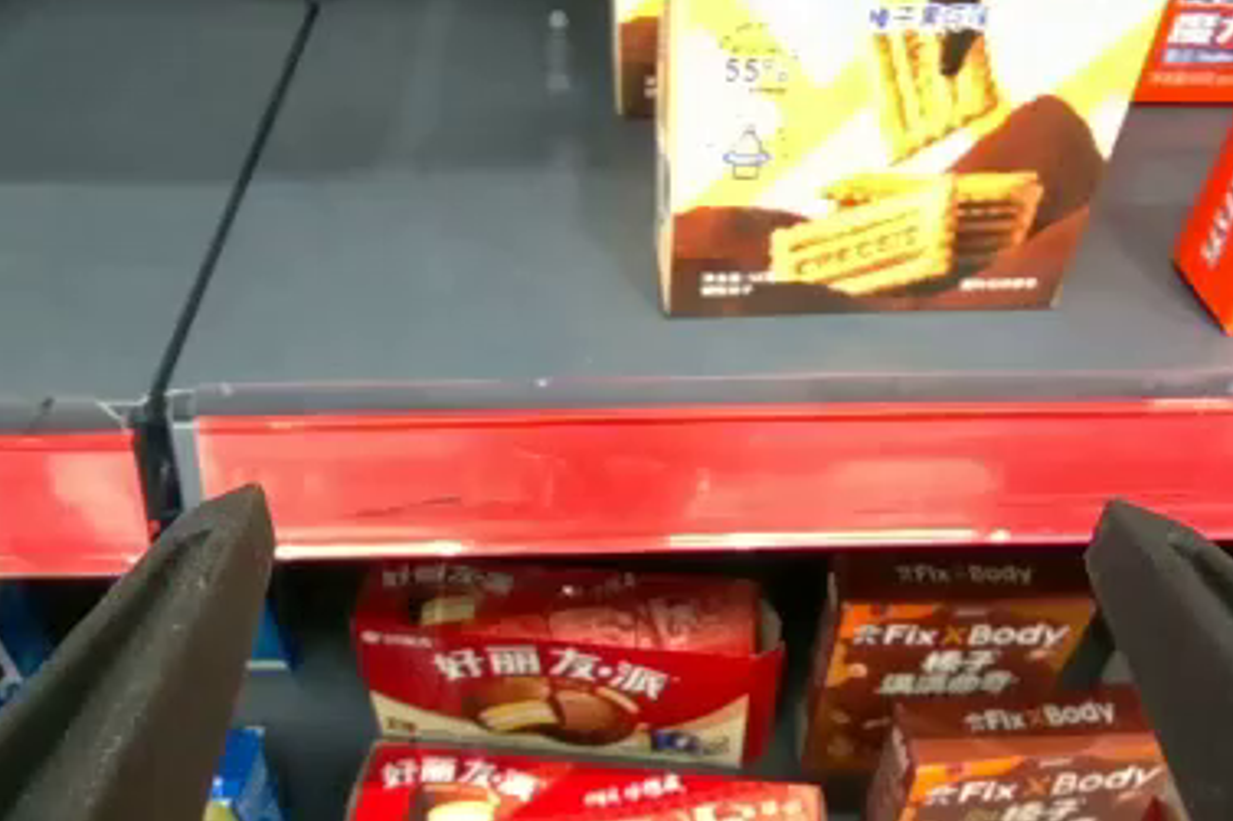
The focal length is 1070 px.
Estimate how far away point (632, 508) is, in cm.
27.4
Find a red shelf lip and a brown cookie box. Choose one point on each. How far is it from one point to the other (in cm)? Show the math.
Red shelf lip: at (17, 505), depth: about 27.4 cm
Brown cookie box: at (1015, 786), depth: about 49.2 cm
Difference in the image plane: about 35.9 cm
Depth difference = 49.2 - 27.4 = 21.8 cm
Straight-line distance = sqrt(difference in the image plane^2 + depth difference^2) = sqrt(35.9^2 + 21.8^2) = 42.0 cm
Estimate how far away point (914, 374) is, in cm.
27.1
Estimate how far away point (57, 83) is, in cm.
36.5
